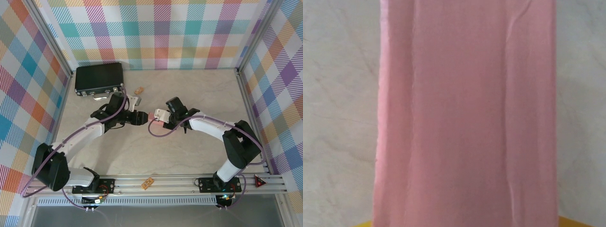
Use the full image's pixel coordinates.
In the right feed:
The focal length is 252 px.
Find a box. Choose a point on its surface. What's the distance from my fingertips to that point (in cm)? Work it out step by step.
Where the fingertips would meet: pixel (465, 223), depth ≈ 9.3 cm
Box: pixel (464, 134), depth ≈ 5.3 cm
Ahead = object depth − fingertip depth = 5.3 − 9.3 = -4.0 cm
Right of the fingertips ≈ -0.1 cm
Down from the fingertips ≈ -3.4 cm
Distance = √(ahead² + right² + down²) = √((-4.0)² + (-0.1)² + (-3.4)²) = 5.3 cm
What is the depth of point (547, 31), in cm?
5.4
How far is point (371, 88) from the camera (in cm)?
14.8
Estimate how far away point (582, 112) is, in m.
0.199
